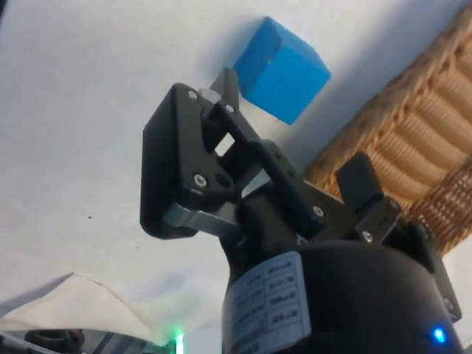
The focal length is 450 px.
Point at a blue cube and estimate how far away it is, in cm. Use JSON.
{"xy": [284, 70], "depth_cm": 32.3}
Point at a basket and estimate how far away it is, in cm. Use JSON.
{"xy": [413, 147], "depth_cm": 43.6}
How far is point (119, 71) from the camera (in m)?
0.357
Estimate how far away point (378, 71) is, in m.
0.393
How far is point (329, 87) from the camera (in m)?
0.396
